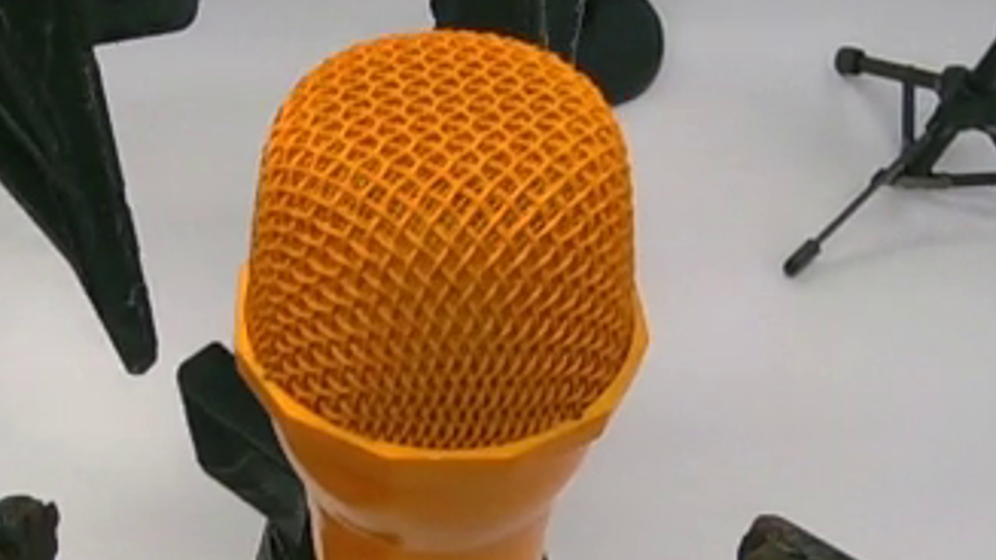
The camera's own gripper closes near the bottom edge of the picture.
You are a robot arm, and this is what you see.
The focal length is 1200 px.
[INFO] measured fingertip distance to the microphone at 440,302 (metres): 0.039
